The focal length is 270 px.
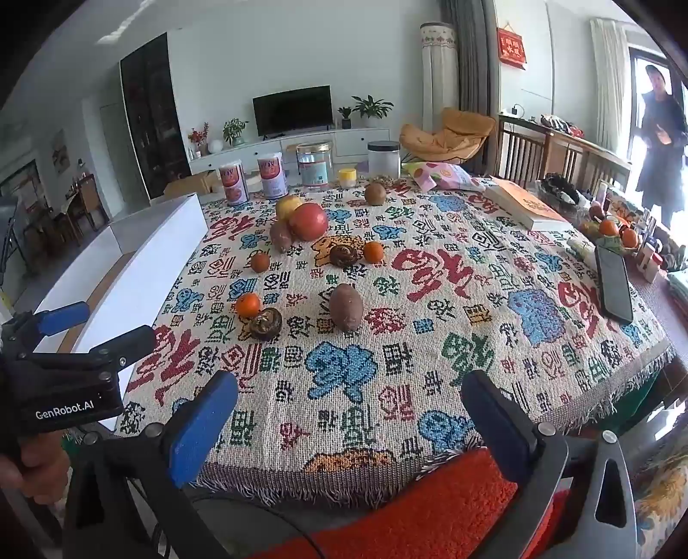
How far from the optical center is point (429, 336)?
11.28 inches

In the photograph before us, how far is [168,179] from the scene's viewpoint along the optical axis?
2.573 metres

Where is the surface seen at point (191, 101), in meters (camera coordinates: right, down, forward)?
(-1.808, -2.263, 2.050)

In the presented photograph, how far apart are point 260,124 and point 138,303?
2945 mm

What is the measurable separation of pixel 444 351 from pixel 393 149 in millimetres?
521

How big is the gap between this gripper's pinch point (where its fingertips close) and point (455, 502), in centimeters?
13.9

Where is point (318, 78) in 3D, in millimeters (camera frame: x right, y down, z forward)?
(-311, -2358, 2140)

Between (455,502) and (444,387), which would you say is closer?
(455,502)

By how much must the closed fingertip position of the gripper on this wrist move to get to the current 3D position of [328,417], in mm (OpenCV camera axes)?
(-18, 74, 95)

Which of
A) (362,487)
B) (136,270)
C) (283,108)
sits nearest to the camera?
(362,487)

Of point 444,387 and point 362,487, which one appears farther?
point 444,387

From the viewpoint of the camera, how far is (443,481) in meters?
0.162

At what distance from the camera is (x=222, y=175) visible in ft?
1.934

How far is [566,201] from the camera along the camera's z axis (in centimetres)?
63.0

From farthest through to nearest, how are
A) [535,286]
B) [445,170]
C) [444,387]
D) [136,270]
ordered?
[445,170] → [535,286] → [136,270] → [444,387]

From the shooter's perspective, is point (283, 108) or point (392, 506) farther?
point (283, 108)

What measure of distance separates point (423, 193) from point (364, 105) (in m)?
2.505

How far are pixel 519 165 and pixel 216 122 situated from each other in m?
3.187

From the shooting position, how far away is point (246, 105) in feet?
7.384

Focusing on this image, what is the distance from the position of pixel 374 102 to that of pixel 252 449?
122.23 inches

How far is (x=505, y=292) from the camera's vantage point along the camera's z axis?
32.7 cm

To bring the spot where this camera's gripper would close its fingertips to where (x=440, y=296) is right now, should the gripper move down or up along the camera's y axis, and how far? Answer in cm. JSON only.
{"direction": "up", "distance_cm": 3.7}

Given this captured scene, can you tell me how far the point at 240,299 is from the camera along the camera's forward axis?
323 millimetres

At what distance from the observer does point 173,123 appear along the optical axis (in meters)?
2.126

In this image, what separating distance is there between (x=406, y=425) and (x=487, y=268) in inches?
10.89

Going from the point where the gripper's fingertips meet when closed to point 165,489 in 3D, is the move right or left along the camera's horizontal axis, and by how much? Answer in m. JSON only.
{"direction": "left", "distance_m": 0.048}

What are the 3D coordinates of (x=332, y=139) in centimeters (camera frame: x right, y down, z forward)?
(-16.7, -169.6, 251.6)
